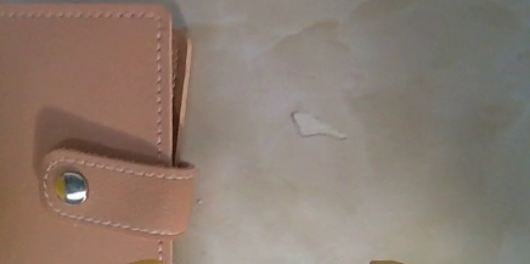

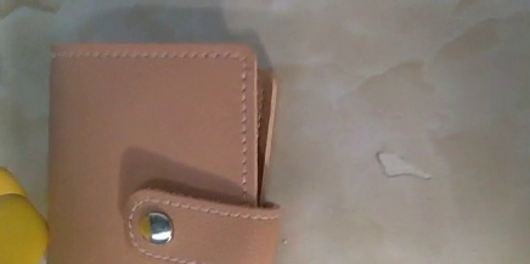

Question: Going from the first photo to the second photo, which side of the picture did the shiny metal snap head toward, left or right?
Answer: right

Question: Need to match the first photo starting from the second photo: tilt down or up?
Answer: down

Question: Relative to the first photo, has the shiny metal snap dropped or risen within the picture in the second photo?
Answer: dropped

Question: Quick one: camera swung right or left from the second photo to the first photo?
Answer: right

